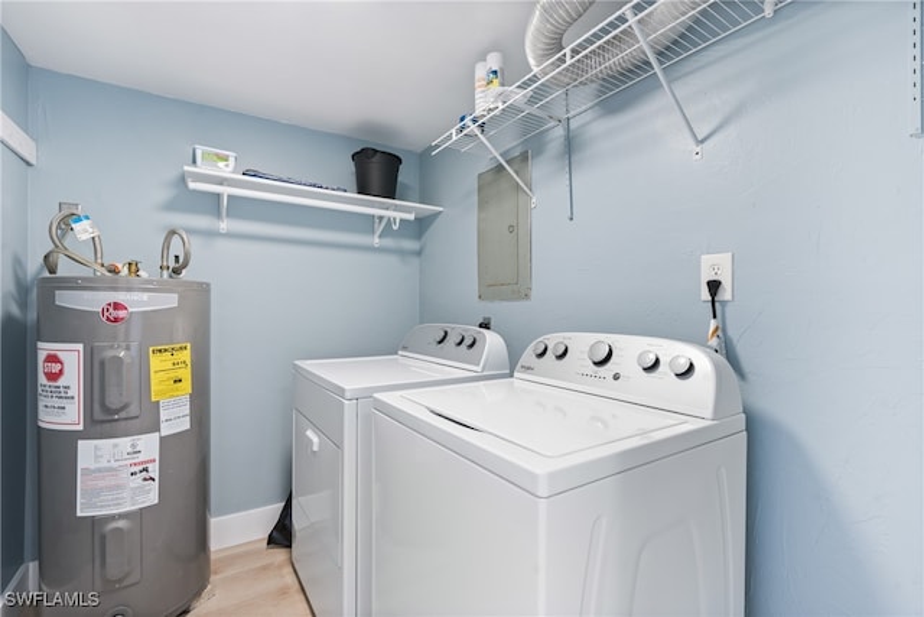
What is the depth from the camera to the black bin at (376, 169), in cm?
220.7
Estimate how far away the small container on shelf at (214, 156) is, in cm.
178.8
